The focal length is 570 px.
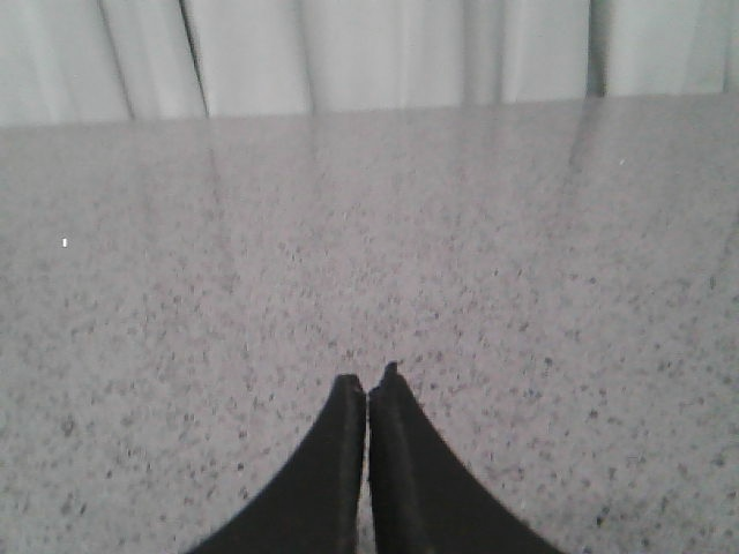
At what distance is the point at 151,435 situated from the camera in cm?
19.8

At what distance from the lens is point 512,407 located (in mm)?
206

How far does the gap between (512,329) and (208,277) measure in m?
0.152

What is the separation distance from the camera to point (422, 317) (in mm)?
256

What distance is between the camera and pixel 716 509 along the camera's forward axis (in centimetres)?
16.9

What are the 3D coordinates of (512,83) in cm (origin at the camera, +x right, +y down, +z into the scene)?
(14.6, -17.5, 58.7)

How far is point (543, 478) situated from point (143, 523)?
0.398 feet

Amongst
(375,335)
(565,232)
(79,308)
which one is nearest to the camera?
(375,335)

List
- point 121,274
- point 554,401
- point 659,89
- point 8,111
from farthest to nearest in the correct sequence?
point 659,89 → point 8,111 → point 121,274 → point 554,401

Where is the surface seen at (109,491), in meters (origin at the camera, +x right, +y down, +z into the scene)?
(-0.081, 0.073, 0.178)

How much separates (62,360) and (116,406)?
4.2 centimetres

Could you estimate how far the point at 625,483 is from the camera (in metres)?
0.178

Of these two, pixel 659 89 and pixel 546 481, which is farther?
pixel 659 89

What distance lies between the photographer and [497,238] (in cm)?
32.5

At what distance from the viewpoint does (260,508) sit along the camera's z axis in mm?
69

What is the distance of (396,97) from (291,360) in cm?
40.6

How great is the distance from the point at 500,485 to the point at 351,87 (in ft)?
1.552

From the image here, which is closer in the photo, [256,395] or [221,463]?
[221,463]

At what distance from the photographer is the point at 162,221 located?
13.91 inches

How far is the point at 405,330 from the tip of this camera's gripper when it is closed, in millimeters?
132

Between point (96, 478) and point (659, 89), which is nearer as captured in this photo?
point (96, 478)

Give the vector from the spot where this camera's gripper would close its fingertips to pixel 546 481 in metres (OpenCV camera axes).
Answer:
(0.055, 0.038, 0.062)

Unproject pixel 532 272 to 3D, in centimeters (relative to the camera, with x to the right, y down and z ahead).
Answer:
(8.2, 0.9, 28.9)

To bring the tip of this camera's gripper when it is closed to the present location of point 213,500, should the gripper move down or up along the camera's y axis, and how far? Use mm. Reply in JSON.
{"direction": "down", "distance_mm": 42}

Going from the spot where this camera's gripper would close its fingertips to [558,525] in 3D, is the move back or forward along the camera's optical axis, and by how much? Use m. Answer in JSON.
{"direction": "forward", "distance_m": 0.049}

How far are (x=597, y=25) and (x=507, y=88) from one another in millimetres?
112

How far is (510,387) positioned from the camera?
0.216 metres
